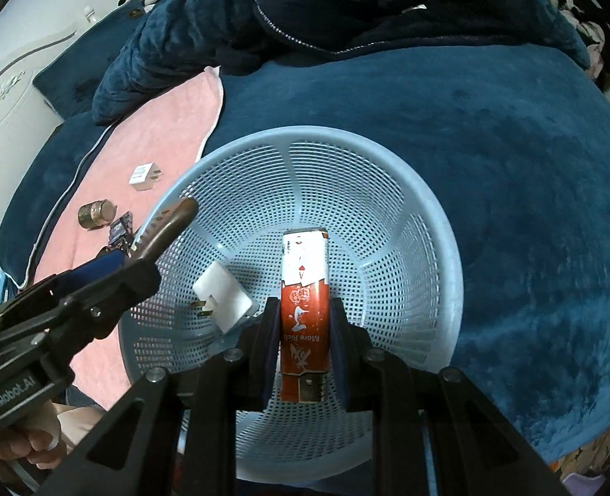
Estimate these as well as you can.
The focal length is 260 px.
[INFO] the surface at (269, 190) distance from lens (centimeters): 24
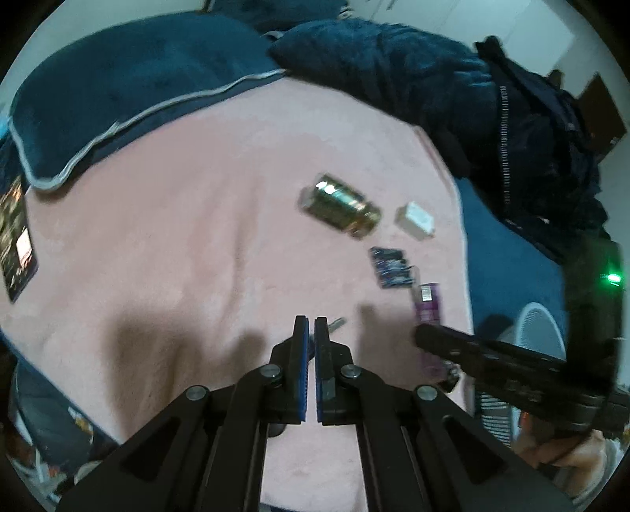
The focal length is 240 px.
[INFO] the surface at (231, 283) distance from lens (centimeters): 20
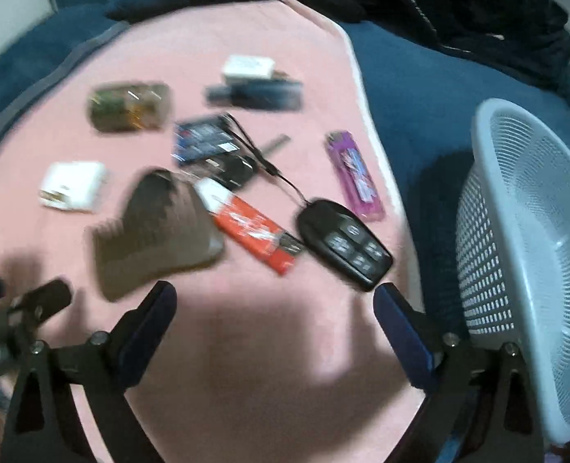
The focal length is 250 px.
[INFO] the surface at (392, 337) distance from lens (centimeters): 9
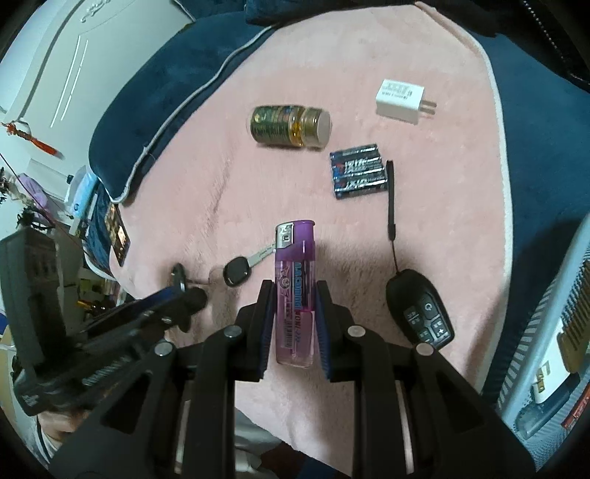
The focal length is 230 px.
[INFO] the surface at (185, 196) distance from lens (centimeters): 28
